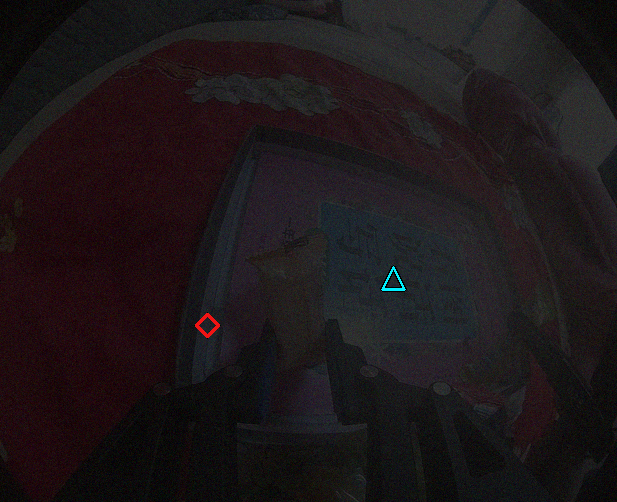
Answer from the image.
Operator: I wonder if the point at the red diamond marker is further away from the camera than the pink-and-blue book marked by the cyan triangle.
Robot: no
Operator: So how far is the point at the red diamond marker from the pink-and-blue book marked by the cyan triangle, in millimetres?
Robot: About 140 mm.
